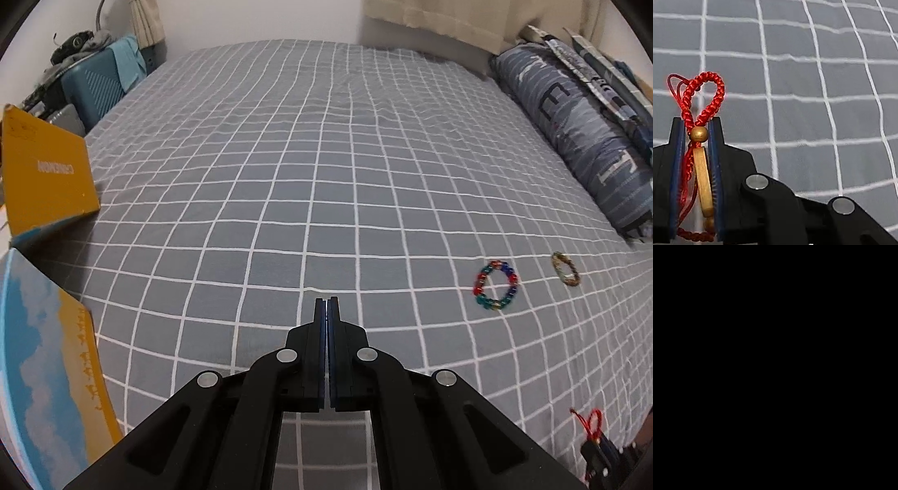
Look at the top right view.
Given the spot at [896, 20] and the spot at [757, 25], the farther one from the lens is the spot at [896, 20].
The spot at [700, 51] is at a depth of 206 mm.
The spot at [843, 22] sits 262 mm from the camera.
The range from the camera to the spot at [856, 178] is 197 mm.
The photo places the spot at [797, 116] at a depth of 206 mm.
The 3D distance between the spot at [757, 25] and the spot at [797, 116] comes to 88 mm.
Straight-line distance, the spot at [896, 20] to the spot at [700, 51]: 224 mm.
